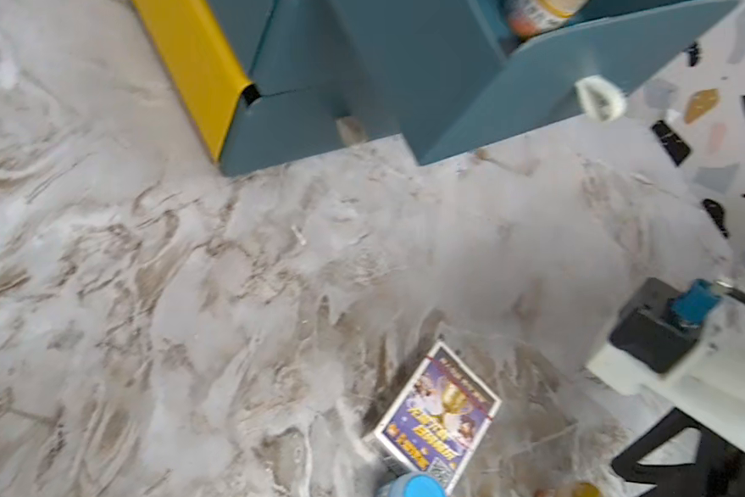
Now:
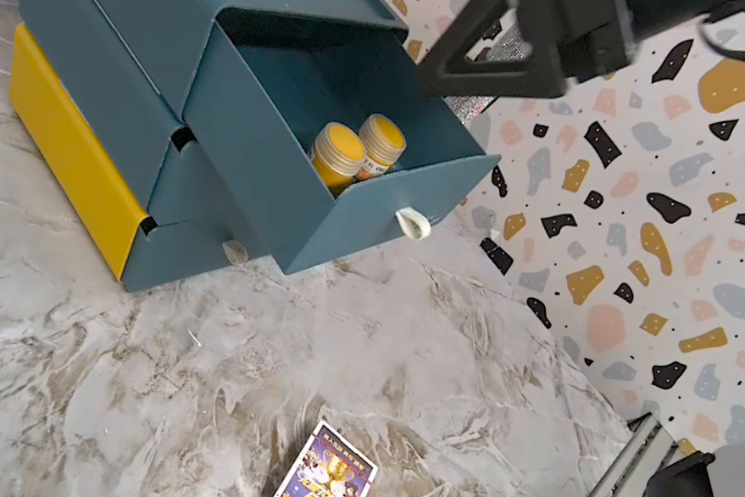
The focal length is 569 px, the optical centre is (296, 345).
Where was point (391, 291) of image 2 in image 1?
[535, 186]
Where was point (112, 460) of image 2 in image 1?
[201, 369]
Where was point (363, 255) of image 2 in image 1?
[515, 139]
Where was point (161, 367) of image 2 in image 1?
[259, 267]
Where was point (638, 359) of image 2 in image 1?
out of view
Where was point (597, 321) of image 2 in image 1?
out of view
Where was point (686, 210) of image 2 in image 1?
out of view
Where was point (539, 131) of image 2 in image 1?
out of view
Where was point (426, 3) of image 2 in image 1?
out of view
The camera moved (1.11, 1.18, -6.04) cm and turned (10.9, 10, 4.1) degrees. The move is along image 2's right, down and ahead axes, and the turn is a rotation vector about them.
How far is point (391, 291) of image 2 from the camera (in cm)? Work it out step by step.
In image 1: (535, 186)
Lens distortion: small, but non-square pixels can throw off triangulation
Depth ≈ 62.9 cm
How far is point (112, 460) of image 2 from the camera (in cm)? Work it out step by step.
In image 1: (201, 369)
Lens distortion: small, but non-square pixels can throw off triangulation
Depth ≈ 37.7 cm
